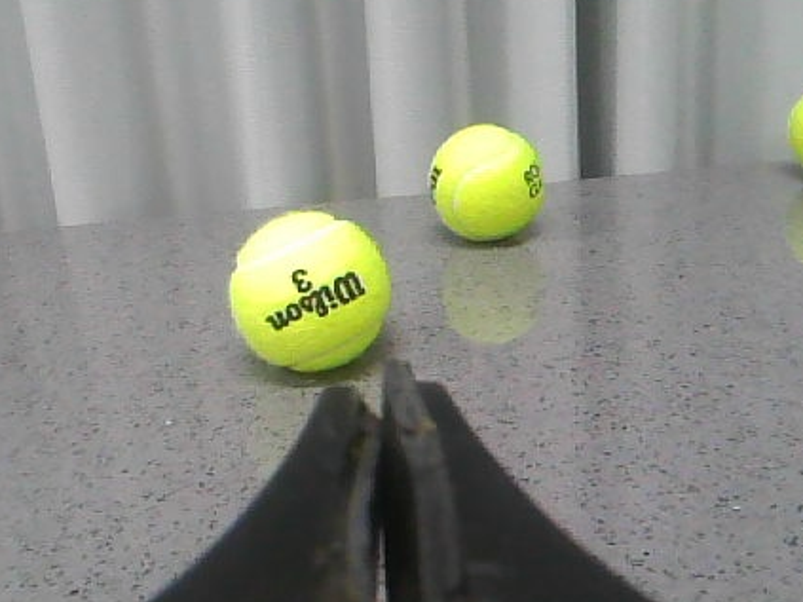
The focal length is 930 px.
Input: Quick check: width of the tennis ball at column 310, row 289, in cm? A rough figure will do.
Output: 6 centimeters
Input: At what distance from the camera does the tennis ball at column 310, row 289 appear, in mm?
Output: 363 millimeters
